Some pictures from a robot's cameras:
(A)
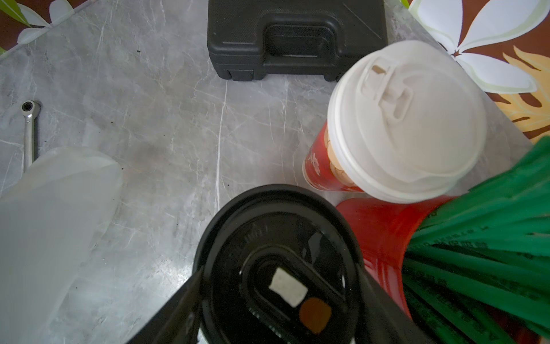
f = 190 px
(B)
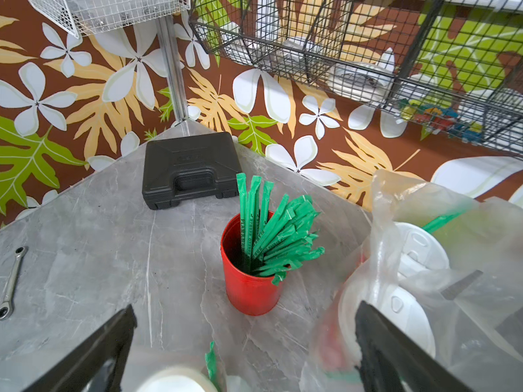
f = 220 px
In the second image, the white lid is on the left.
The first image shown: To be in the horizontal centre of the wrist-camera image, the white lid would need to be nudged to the left.
